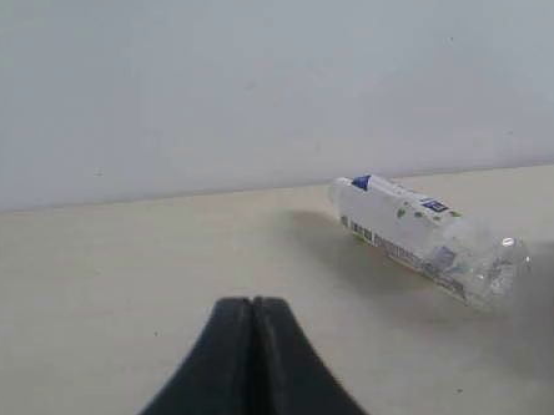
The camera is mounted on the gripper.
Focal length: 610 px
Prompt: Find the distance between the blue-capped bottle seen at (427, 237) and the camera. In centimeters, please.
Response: About 51.6 centimetres.

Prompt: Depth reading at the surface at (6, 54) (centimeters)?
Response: Depth: 59.0 centimetres.

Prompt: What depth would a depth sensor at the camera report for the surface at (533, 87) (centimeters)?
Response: 74.7 centimetres from the camera.

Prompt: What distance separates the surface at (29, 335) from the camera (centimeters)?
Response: I'd estimate 47.7 centimetres.

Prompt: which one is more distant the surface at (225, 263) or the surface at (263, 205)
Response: The surface at (263, 205) is the more distant one.

